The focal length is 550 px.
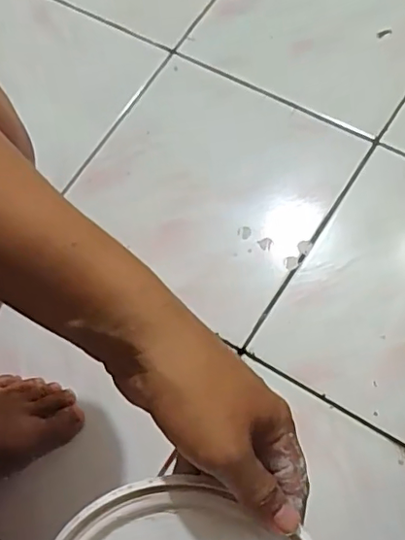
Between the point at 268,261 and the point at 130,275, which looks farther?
the point at 268,261

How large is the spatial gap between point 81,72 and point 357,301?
0.559 m

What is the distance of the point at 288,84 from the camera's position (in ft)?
2.456

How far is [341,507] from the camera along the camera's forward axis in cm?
51.2

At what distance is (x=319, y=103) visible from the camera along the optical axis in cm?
72.9

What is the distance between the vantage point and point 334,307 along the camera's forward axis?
58.8 cm

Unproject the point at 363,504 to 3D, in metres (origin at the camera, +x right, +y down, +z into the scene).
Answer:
(0.160, 0.233, 0.508)

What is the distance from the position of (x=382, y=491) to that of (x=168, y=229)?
0.384 meters

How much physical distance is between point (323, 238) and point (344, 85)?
0.222 meters

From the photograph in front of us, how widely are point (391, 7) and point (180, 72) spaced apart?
290mm

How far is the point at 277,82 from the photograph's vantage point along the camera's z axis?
75.2cm

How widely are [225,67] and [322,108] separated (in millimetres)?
143

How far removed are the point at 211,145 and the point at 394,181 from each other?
0.232m

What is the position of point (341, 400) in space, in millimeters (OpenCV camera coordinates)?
(144, 135, 548)

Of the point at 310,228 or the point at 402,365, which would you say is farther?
the point at 310,228

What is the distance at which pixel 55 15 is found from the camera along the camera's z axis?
2.909 ft

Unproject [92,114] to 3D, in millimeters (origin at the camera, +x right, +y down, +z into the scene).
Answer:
(-163, -231, 906)

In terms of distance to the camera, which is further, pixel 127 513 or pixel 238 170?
pixel 238 170

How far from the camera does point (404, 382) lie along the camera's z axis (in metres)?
0.543

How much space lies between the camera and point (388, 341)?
0.562 meters

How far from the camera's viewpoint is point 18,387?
1.992 ft

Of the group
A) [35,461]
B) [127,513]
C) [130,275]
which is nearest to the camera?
[130,275]

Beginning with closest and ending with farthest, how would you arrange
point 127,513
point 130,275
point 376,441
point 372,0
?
point 130,275
point 127,513
point 376,441
point 372,0
